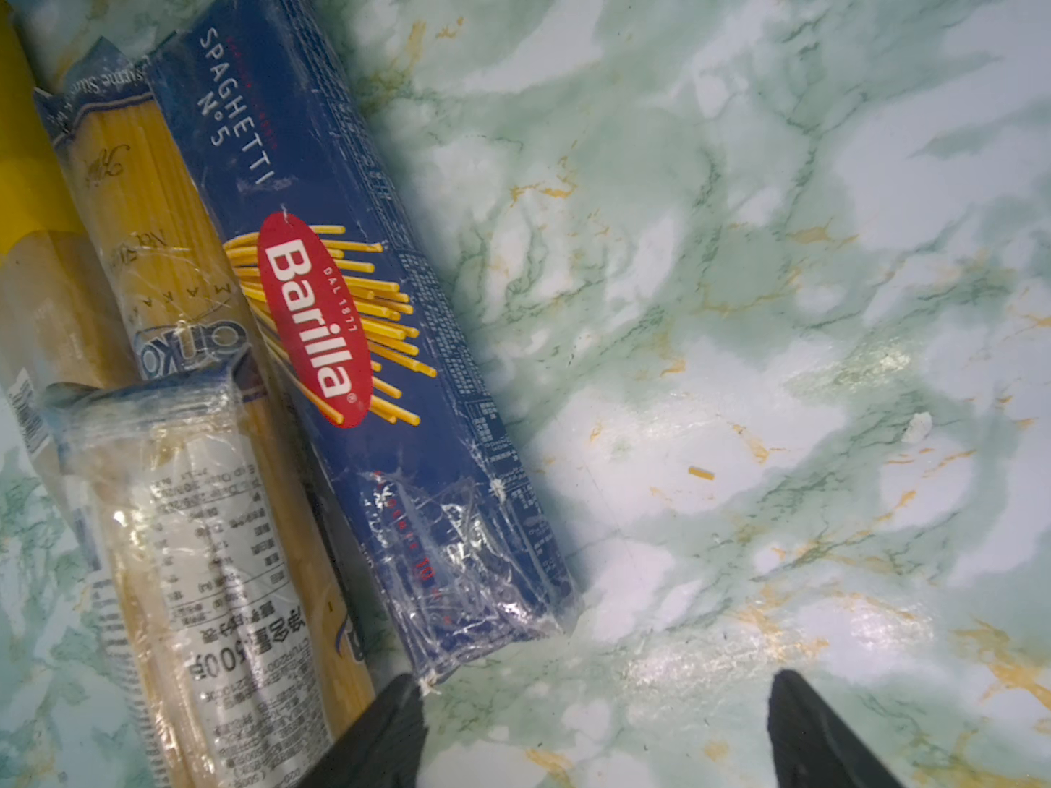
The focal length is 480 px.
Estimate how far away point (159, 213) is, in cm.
21.0
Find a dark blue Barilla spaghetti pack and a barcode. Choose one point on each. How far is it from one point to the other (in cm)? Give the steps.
Dark blue Barilla spaghetti pack: pixel (340, 287), depth: about 17.7 cm
Barcode: pixel (22, 392), depth: about 23.7 cm
Difference across the image: about 19.0 cm
Depth difference = 23.7 - 17.7 = 6.0 cm
Distance = sqrt(difference across the image^2 + depth difference^2) = sqrt(19.0^2 + 6.0^2) = 19.9 cm
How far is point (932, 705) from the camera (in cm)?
16.4
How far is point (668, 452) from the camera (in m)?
0.184
